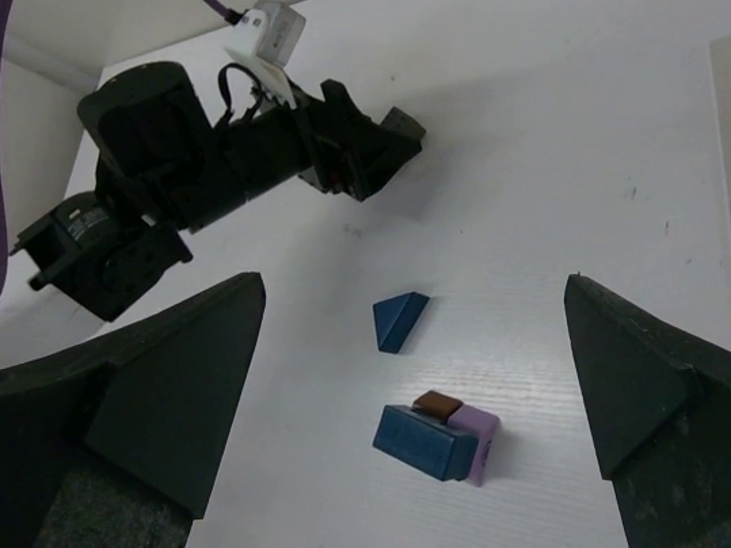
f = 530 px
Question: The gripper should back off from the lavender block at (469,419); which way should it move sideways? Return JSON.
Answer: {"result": "left"}

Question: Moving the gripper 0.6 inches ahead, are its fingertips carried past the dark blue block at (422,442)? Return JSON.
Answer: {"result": false}

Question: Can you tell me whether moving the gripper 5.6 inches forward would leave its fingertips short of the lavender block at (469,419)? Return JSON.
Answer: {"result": false}

